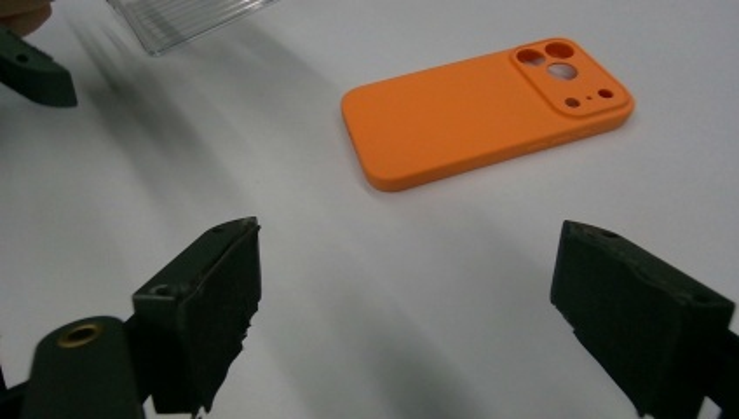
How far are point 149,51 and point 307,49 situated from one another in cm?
12.5

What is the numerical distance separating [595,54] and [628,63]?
2.0 centimetres

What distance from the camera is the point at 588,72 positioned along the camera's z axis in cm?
21.3

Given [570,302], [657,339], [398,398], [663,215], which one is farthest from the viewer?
[663,215]

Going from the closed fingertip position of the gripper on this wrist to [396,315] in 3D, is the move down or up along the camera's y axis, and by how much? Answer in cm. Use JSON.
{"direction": "down", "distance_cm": 3.7}

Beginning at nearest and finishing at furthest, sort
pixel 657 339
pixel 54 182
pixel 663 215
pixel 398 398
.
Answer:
pixel 657 339 < pixel 398 398 < pixel 663 215 < pixel 54 182

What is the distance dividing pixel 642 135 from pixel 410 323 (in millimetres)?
162

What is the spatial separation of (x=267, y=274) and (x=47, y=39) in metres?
0.32

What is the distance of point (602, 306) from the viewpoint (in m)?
0.08

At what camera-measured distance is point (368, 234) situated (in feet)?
0.59

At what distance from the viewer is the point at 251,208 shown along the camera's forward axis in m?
0.20

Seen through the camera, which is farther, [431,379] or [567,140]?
[567,140]

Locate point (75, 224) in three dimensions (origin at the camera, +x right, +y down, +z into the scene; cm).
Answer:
(-15.7, 0.8, 20.1)

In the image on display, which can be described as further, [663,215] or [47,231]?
[47,231]

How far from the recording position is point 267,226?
189 mm

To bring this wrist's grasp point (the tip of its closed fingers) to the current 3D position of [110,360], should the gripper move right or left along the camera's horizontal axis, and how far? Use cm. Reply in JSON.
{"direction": "left", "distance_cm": 4.6}

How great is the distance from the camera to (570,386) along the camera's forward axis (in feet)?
0.45

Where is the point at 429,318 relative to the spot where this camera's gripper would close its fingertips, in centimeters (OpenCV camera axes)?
(1.6, 3.8, 4.3)

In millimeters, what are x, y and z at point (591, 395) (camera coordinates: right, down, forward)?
(80, 67, 135)

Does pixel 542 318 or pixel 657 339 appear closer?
pixel 657 339

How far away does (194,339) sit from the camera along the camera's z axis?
6.5 centimetres

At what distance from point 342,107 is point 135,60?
18.6cm

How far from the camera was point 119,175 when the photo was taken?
21.9 cm

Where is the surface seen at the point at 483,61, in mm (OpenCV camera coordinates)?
(69, -89, 229)

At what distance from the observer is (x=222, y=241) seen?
82mm

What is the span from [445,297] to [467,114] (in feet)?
0.33

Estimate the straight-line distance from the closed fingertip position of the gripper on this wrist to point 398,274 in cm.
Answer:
6.0
